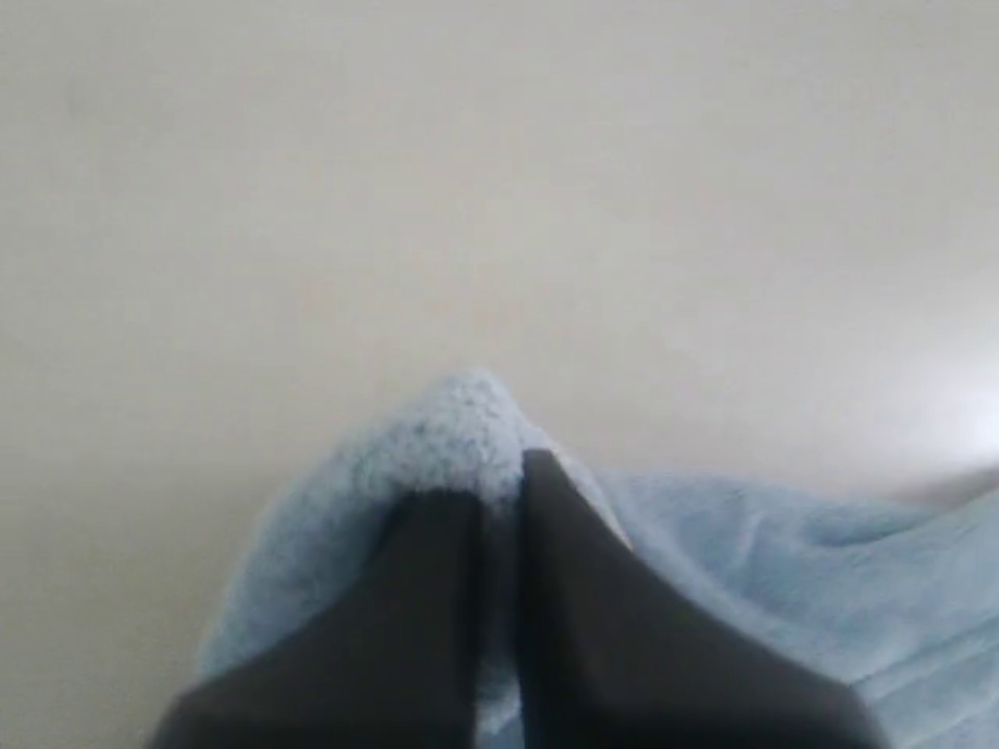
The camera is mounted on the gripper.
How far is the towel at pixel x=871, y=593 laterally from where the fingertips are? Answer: Right: 12.0 cm
